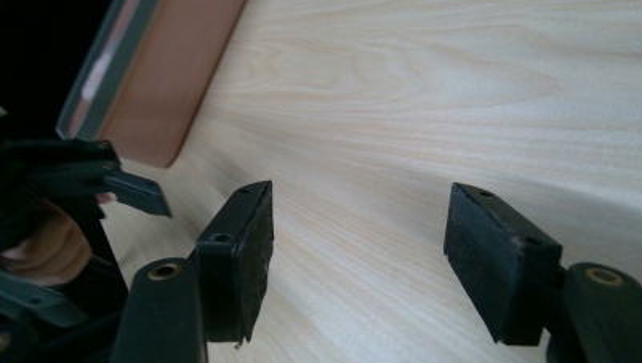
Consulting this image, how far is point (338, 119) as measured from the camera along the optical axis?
0.678ft

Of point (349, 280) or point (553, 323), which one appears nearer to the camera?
point (553, 323)

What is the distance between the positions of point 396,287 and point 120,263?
0.358 meters

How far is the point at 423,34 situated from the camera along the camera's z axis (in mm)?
180

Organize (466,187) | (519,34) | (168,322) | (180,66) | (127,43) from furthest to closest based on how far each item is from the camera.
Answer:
(180,66), (127,43), (519,34), (466,187), (168,322)

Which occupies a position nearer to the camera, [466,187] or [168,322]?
[168,322]

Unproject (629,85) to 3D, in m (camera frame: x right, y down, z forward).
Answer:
(0.100, -0.031, 0.110)

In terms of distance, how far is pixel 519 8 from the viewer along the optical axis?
146 millimetres

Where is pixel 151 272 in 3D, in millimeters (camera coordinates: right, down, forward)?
(-33, 18, 67)

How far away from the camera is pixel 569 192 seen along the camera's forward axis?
0.113 m

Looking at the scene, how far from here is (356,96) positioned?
0.660 ft

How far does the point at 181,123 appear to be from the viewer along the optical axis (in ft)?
1.178

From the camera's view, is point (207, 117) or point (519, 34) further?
point (207, 117)

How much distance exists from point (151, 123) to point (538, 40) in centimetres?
32.2

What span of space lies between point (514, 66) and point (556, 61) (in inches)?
0.58

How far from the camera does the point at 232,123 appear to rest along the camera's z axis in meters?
0.303

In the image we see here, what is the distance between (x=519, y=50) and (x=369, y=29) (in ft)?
0.322

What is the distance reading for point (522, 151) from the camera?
0.417ft

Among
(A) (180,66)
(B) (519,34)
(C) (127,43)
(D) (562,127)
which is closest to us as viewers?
(D) (562,127)

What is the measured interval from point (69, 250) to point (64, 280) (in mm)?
23

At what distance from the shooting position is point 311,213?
0.197 meters

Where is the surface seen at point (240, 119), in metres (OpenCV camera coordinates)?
(-0.068, -0.053, 0.296)

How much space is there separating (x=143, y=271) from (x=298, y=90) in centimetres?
19.8
